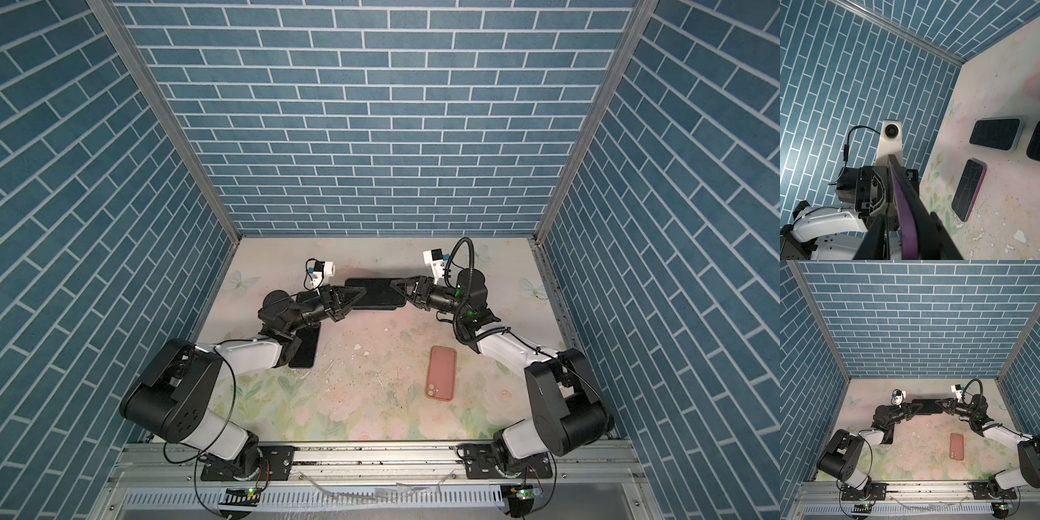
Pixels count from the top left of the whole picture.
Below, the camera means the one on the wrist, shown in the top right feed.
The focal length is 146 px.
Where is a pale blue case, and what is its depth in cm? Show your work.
Location: (996, 132)
Edges: (992, 149), (1000, 117)
Span in the image = √((1000 - 992)² + (149 - 117)²) = 33 px
True span ≈ 7.8 cm
Depth = focal length · true span / span in the image = 146 · 7.8 / 33 = 34.5 cm
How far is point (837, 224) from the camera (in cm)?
31.3
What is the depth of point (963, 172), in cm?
43.2
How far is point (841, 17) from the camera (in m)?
0.639
